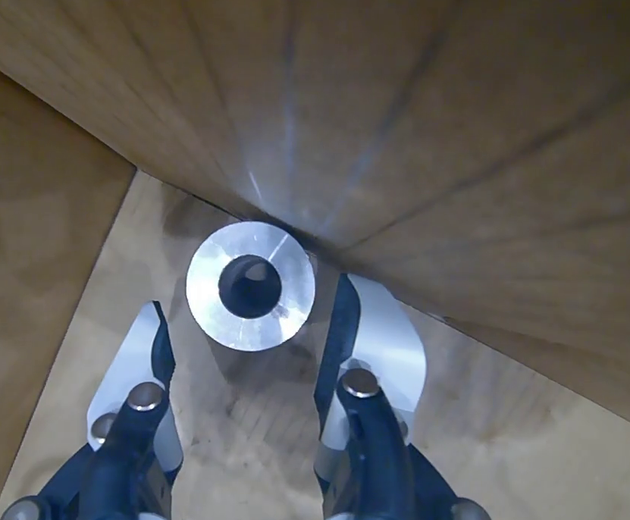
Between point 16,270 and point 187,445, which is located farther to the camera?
point 187,445

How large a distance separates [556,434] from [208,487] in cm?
15.5

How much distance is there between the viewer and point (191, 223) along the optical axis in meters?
0.16

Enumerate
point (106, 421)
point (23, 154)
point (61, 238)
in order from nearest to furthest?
point (106, 421) → point (23, 154) → point (61, 238)

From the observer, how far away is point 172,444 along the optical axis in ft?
0.26

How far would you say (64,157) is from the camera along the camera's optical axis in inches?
4.59

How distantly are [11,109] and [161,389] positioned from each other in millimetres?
87

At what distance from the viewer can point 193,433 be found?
16.0cm

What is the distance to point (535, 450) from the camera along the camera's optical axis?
158 mm

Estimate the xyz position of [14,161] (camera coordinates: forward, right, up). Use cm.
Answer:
(9.8, -8.9, 2.9)

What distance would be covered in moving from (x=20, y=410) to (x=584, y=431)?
249 millimetres

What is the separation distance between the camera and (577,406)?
15.8cm

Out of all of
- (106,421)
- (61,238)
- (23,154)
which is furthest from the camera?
(61,238)

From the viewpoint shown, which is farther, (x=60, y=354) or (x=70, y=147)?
(x=60, y=354)

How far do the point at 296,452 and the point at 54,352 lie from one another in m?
0.12

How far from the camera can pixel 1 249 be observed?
0.10 m

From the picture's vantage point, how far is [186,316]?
0.528ft

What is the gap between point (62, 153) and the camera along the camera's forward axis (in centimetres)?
11.6

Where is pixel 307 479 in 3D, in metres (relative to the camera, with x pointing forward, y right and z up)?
(0.159, -0.003, -0.100)

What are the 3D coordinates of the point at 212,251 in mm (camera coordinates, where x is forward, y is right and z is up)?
(115, -33, 1)

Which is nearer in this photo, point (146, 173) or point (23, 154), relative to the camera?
point (23, 154)

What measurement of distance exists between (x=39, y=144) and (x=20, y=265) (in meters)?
0.04

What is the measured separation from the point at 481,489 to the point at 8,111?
8.65 inches
